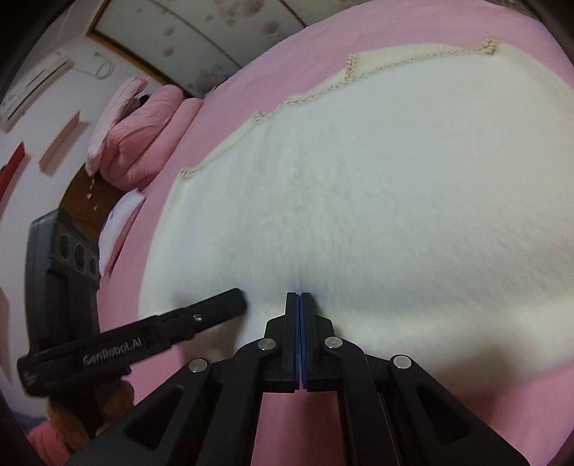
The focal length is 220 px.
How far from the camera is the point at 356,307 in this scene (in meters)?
0.114

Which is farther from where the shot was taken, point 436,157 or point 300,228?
point 300,228

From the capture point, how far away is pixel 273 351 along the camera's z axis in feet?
0.247

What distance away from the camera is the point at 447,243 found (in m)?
0.093

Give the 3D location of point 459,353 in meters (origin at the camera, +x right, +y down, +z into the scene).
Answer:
(0.080, 0.054, 0.071)

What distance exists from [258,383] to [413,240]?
0.102 metres

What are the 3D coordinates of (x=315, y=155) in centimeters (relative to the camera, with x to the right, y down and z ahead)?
(2.2, -7.5, 18.2)

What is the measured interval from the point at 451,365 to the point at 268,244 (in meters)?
0.149

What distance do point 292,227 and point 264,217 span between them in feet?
0.115

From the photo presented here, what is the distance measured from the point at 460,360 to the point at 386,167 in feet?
0.413

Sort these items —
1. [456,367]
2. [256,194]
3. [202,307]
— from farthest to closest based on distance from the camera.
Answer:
1. [256,194]
2. [202,307]
3. [456,367]

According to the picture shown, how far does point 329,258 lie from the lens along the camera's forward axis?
0.135 meters

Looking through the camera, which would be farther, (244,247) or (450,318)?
(244,247)

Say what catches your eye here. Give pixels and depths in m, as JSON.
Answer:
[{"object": "garment", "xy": [377, 194], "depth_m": 0.131}]

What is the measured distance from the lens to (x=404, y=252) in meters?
0.108

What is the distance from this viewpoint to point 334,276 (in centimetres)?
12.9

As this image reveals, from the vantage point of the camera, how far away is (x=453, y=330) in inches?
3.05

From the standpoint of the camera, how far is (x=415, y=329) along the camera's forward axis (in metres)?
0.090
